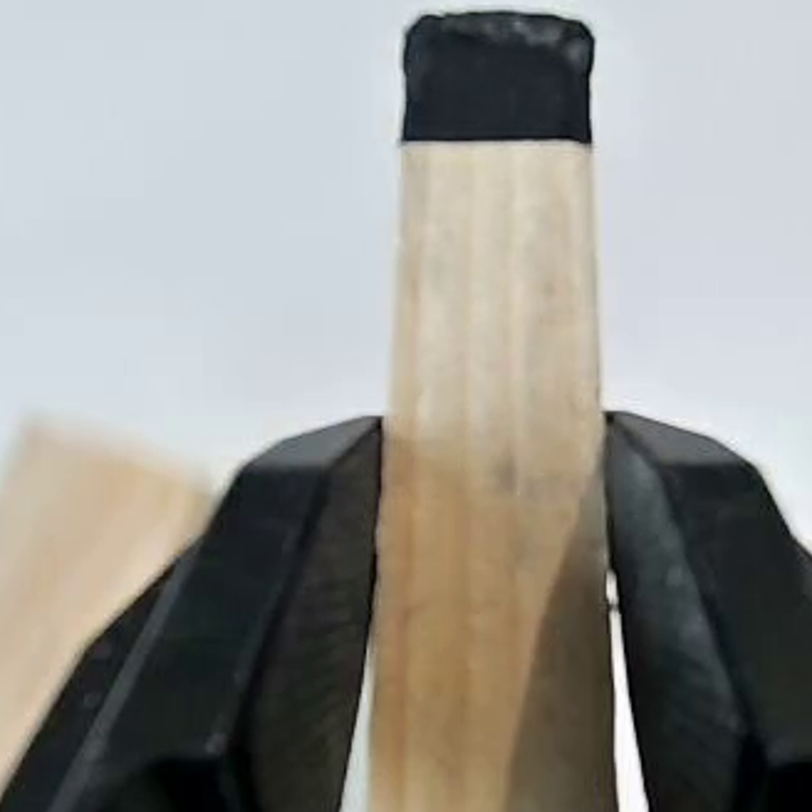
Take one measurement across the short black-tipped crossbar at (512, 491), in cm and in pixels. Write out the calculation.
Physical size ≈ 2.7 cm
Endpoints: (384, 491), (602, 491)
Size in pixels = 602 - 384 = 218 px
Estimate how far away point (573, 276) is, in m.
0.10
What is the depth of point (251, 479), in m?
0.08
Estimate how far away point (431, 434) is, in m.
0.10
